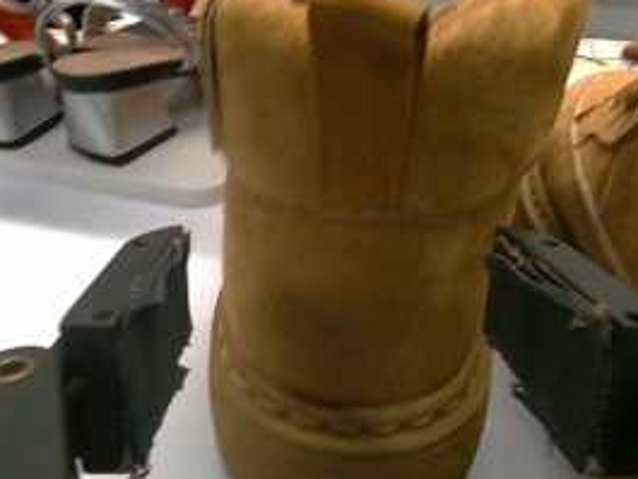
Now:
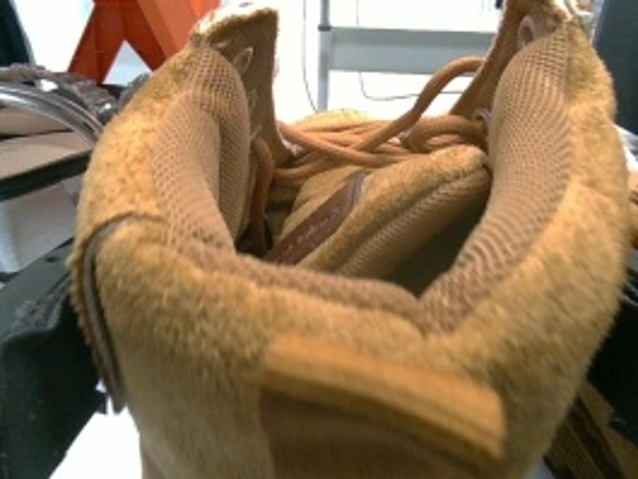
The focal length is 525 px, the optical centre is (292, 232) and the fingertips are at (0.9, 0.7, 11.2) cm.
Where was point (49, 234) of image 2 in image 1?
[145, 127]
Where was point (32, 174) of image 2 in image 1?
[133, 72]
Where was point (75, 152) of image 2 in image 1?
[166, 59]
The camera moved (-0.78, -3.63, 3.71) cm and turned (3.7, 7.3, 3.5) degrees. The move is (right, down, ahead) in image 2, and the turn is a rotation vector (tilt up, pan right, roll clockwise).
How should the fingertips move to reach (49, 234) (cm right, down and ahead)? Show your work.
Match in image 1: (145, 127)
Lens distortion: small
With the camera's turn undone = (145, 127) rotated by (-3.7, -7.3, -3.5) degrees = (66, 169)
Parallax in y = 169 - 234 = -65 px
Pixels from centre = 169 - 232 = -63 px
Depth = (focal length * move down - pixels from centre * move ahead) / parallax = (525 * (-3.63) - (-63) * 3.71) / (-65) = (-1905.75 - (-233.73)) / (-65) = -1672.02 / (-65) = 25.7 cm
Right of the camera = (x - centre x) * depth / focal length = (49 - 292) * 25.7 / 525 = -11.9 cm
Down from the camera = (y - centre y) * depth / focal length = (234 - 232) * 25.7 / 525 = 0.1 cm
Offset = (right, down, depth) - fingertips = (-11.9, 0.1, 25.7) - (0.9, 0.7, 11.2) = (-12.8, -0.6, 14.5) cm
Between the fingers? no
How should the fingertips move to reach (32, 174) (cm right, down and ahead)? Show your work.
Match in image 1: (133, 72)
Lens distortion: small
With the camera's turn undone = (133, 72) rotated by (-3.7, -7.3, -3.5) degrees = (51, 114)
Parallax in y = 114 - 174 = -60 px
Pixels from centre = 114 - 232 = -118 px
Depth = (focal length * move down - pixels from centre * move ahead) / parallax = (525 * (-3.63) - (-118) * 3.71) / (-60) = (-1905.75 - (-437.78)) / (-60) = -1467.97 / (-60) = 24.5 cm
Right of the camera = (x - centre x) * depth / focal length = (32 - 292) * 24.5 / 525 = -12.1 cm
Down from the camera = (y - centre y) * depth / focal length = (174 - 232) * 24.5 / 525 = -2.7 cm
Offset = (right, down, depth) - fingertips = (-12.1, -2.7, 24.5) - (0.9, 0.7, 11.2) = (-13.0, -3.4, 13.3) cm
Between the fingers? no
